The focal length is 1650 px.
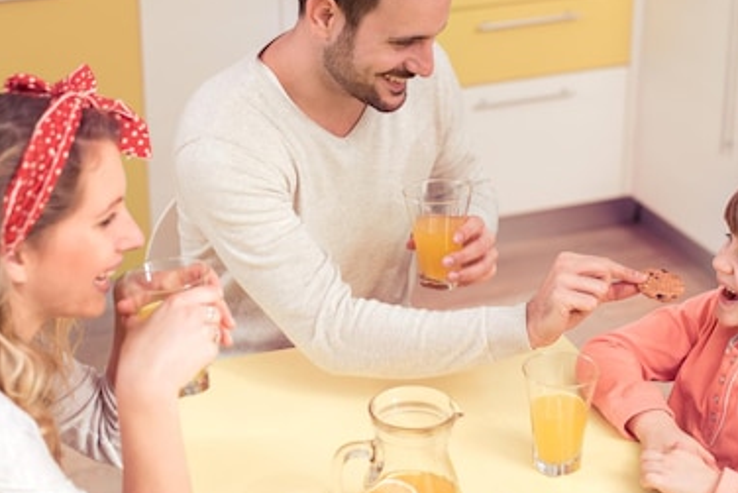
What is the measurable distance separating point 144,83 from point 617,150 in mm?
1202

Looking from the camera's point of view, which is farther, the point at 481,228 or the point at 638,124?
the point at 638,124

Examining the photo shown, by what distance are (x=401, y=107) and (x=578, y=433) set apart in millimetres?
629

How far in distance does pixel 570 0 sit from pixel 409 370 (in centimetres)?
196

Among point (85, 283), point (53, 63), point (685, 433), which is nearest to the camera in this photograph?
point (85, 283)

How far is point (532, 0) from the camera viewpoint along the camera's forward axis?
3616mm

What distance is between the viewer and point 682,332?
1989mm

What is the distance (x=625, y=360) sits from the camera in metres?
1.91

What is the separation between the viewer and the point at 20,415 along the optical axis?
4.75 feet

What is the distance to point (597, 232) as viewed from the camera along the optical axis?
4.04m

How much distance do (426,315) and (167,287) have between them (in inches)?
12.9

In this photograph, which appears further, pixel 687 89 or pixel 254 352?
pixel 687 89

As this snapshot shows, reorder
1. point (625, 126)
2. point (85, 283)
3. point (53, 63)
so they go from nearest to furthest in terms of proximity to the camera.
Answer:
point (85, 283) < point (53, 63) < point (625, 126)

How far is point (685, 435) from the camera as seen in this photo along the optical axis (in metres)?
1.75

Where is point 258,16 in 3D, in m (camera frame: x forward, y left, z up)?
(3.38, 0.23, 0.47)

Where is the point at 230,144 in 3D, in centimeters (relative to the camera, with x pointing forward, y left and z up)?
(201, 17, 12)

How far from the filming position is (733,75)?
11.5 feet

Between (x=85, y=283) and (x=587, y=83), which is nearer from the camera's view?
(x=85, y=283)

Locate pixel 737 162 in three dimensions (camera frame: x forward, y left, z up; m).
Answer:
(3.56, -0.80, 0.18)

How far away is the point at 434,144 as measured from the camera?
2264 mm

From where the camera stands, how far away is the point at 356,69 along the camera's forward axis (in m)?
2.03

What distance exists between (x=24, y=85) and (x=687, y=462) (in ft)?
2.47

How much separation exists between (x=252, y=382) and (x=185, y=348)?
1.27ft
